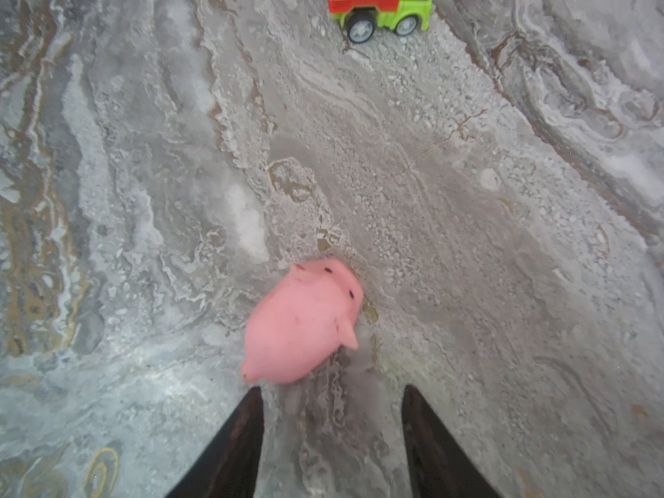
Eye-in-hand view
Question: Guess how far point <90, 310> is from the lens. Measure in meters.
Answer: 0.109 meters

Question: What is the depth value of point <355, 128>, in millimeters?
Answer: 129 millimeters

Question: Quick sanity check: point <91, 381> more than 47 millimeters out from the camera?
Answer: yes

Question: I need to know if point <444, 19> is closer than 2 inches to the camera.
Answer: no

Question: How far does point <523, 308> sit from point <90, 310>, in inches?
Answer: 7.2 inches

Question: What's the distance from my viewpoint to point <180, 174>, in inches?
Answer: 4.6 inches

